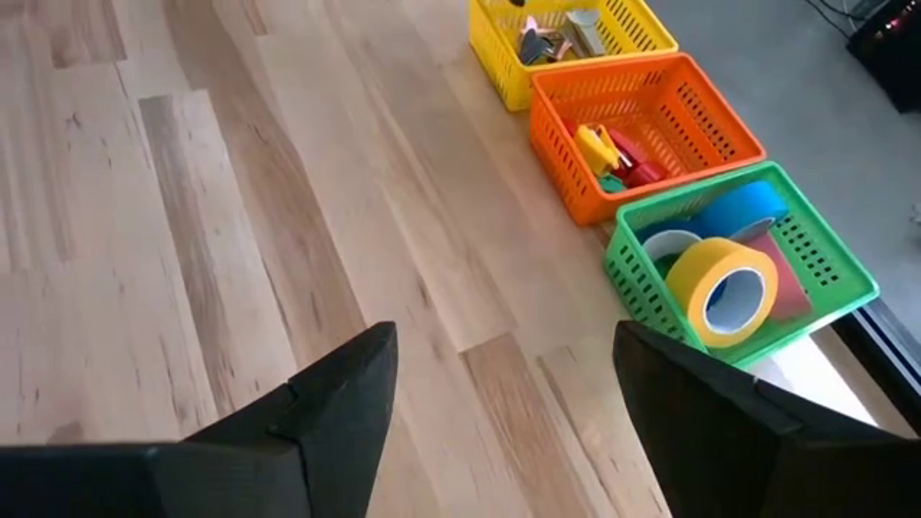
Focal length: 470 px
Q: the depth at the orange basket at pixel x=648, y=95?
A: 399 millimetres
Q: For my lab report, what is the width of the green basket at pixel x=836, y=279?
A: 149 millimetres
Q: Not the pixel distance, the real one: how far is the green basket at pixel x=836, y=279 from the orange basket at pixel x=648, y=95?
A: 201 millimetres
